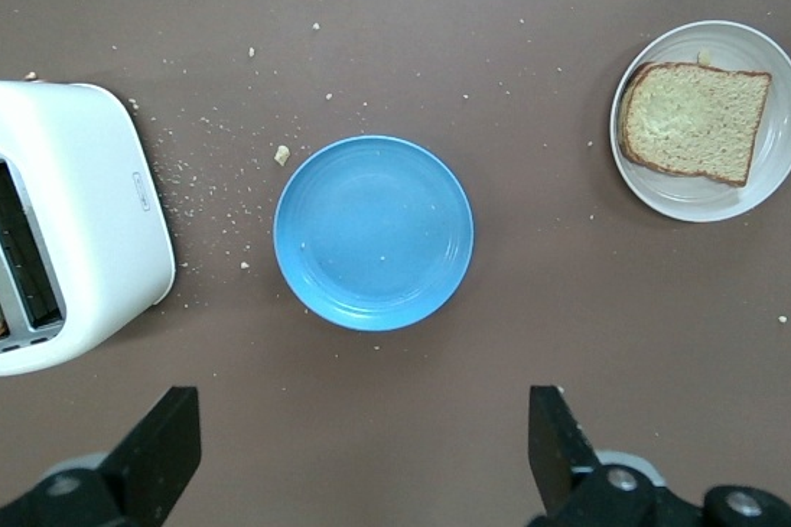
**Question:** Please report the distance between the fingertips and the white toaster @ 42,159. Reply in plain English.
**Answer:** The distance from the fingertips to the white toaster @ 42,159 is 35.8cm.

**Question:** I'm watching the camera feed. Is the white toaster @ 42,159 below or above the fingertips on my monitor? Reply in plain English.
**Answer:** In the image, the white toaster @ 42,159 is above the fingertips.

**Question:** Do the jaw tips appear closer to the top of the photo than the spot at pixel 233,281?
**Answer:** No.

